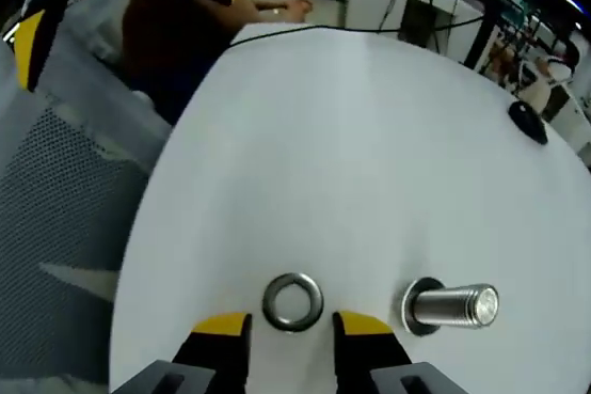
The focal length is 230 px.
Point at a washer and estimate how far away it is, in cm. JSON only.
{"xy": [291, 279], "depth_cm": 12.9}
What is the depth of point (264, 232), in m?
0.143
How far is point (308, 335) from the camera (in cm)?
11.9
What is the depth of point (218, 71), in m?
0.210
